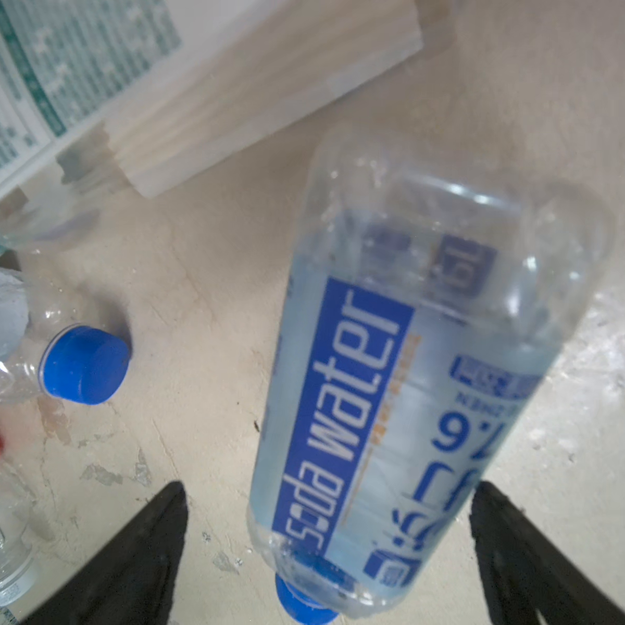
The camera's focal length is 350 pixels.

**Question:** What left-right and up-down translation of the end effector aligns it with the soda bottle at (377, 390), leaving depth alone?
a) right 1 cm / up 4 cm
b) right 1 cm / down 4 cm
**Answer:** a)

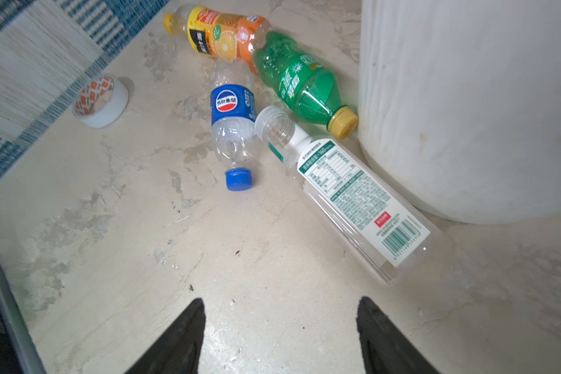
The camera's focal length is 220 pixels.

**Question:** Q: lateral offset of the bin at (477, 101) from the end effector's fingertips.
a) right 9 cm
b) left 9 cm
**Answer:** a)

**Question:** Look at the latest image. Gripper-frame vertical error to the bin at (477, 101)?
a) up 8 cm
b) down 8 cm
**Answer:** a)

